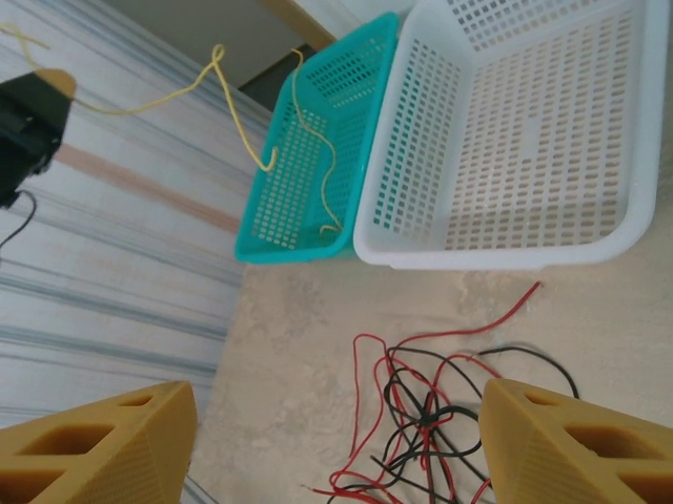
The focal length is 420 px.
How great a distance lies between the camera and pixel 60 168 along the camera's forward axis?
2.236ft

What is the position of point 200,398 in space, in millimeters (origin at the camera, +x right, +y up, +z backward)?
(-267, -298, -823)

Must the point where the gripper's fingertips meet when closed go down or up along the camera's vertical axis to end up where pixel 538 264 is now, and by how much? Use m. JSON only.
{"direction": "up", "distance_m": 0.023}

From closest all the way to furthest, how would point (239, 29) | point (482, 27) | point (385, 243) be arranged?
1. point (385, 243)
2. point (482, 27)
3. point (239, 29)

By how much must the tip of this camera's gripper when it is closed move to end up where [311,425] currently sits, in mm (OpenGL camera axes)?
(-30, -200, -455)

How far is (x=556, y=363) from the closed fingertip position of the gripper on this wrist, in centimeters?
33.2

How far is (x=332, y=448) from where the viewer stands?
1.667ft

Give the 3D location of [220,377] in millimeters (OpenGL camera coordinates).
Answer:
(-209, -236, -759)

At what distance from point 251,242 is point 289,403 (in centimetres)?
25.1

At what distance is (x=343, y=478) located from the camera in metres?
0.483

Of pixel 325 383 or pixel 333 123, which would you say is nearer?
pixel 325 383

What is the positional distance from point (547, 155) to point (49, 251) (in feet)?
2.400

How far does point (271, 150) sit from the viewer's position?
69.2 cm

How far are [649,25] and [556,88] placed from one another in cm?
14.9

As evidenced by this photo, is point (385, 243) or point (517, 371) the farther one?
point (385, 243)

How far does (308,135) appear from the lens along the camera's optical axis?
0.734 meters

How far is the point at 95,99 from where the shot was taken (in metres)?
0.719

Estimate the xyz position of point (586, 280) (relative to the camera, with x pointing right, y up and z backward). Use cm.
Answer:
(22.2, -2.8, -36.2)

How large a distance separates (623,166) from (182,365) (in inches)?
30.08

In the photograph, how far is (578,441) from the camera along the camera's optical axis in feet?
0.234

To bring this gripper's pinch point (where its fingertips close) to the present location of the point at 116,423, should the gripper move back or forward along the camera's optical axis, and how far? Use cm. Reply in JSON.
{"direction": "back", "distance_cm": 2.2}

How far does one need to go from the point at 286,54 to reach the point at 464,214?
2987mm

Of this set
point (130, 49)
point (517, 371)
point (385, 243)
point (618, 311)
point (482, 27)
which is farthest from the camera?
point (130, 49)

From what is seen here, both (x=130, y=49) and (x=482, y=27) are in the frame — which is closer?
(x=482, y=27)

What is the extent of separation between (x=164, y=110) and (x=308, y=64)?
0.311 meters

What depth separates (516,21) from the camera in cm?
47.9

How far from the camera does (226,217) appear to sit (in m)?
0.876
